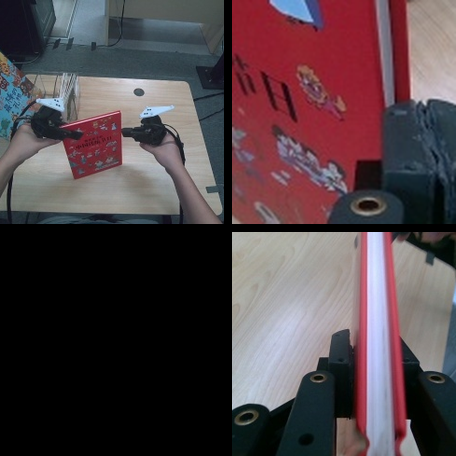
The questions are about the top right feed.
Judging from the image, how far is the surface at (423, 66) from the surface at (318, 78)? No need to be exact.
0.22 m.

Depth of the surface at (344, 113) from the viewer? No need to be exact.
0.11 m.

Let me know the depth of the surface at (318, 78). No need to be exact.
0.11 m.

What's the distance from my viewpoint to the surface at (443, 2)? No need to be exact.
0.35 m.

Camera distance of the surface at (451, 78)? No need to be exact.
0.30 m.

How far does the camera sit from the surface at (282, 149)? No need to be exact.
0.17 m.

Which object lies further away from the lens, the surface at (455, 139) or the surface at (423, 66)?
The surface at (423, 66).

